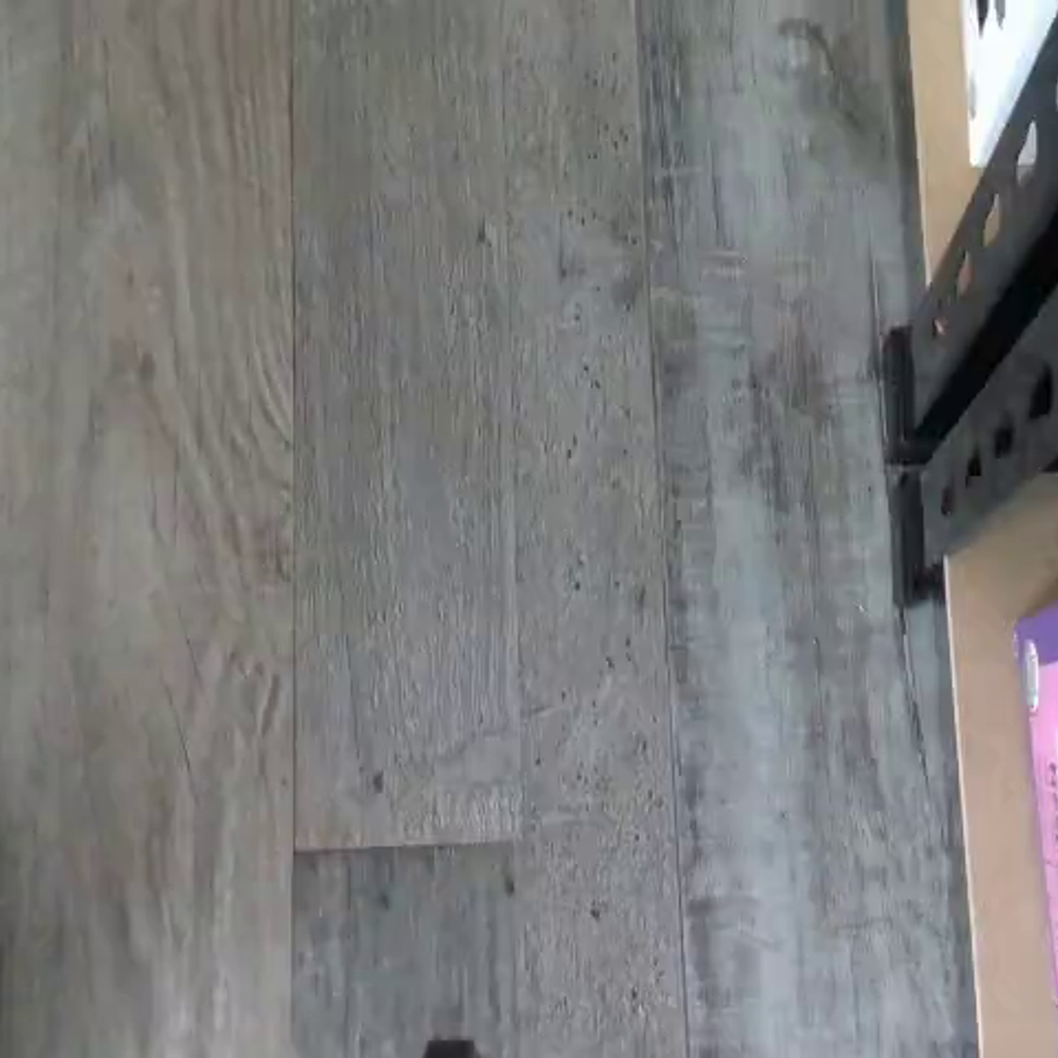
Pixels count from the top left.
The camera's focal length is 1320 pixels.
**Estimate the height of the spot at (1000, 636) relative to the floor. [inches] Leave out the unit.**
2.9

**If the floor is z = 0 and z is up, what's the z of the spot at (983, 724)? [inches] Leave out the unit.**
2.8

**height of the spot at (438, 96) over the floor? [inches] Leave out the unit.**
0.0

